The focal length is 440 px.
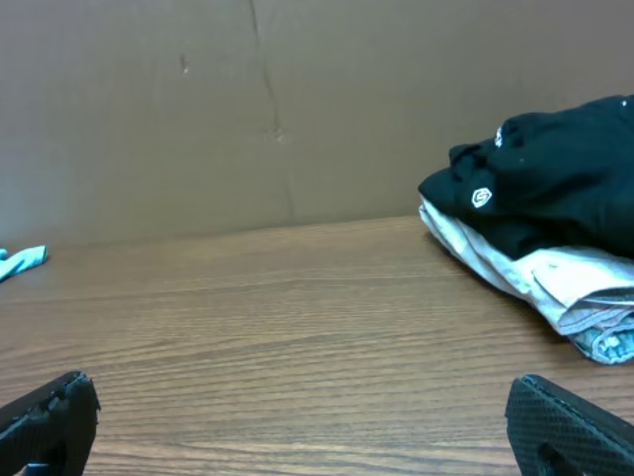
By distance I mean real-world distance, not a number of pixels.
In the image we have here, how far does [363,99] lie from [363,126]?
1.38 inches

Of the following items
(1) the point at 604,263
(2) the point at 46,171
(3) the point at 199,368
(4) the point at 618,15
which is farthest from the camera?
(2) the point at 46,171

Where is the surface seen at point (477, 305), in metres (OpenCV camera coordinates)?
(0.151, 0.064, 0.421)

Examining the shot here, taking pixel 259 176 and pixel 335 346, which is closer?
pixel 335 346

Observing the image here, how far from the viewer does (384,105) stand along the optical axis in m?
0.564

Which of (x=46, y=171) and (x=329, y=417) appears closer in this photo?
(x=329, y=417)

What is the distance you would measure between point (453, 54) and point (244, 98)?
263 millimetres

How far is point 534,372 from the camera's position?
1.107 feet

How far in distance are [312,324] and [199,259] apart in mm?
232

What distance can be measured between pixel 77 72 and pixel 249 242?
0.316 m

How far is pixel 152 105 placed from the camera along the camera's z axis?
57.4cm

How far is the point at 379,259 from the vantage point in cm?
52.5

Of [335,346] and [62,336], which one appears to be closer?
[335,346]

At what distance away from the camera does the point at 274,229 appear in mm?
649

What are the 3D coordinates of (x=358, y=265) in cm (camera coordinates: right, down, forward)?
(4.8, 3.2, 52.2)

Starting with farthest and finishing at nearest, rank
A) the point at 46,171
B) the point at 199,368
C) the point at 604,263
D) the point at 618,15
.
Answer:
the point at 46,171
the point at 618,15
the point at 199,368
the point at 604,263

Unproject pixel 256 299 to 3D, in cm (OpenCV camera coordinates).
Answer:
(-6.7, 6.7, 48.4)

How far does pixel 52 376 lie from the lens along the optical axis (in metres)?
0.408

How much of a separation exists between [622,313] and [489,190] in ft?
0.455

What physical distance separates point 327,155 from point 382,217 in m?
0.122

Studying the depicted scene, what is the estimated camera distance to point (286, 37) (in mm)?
528

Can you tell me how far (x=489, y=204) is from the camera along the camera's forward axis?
39.1cm

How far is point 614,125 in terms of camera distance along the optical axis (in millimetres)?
366
